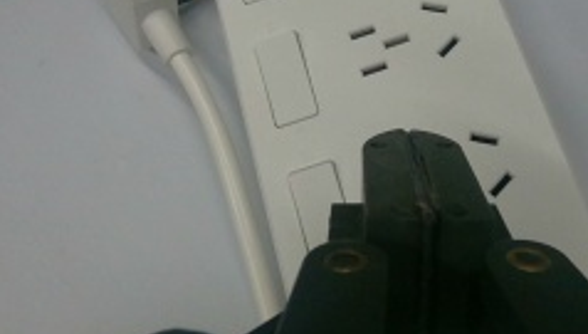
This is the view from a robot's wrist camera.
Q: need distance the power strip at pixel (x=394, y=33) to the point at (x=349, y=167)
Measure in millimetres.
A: 43 millimetres
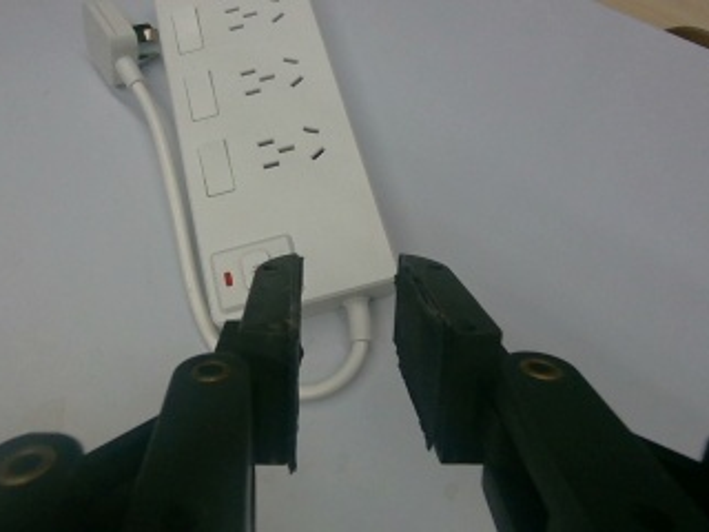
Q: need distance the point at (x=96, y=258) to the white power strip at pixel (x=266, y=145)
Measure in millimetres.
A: 108 millimetres
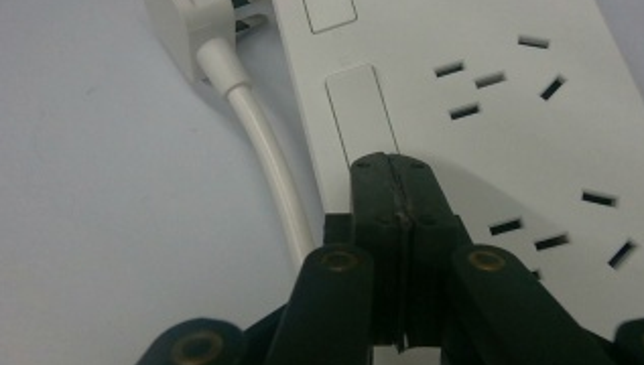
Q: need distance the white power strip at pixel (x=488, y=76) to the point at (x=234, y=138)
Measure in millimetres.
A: 84 millimetres
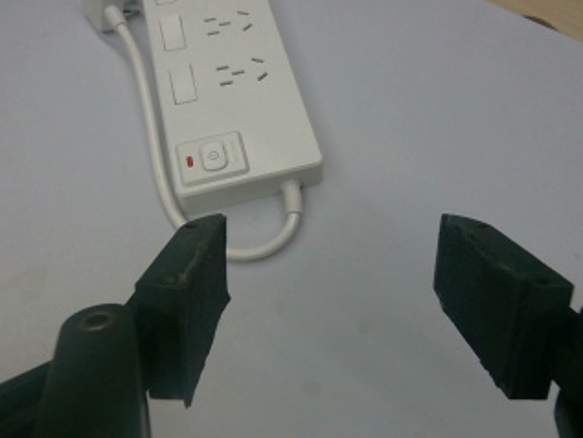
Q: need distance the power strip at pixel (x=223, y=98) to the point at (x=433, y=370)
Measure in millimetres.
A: 196 millimetres
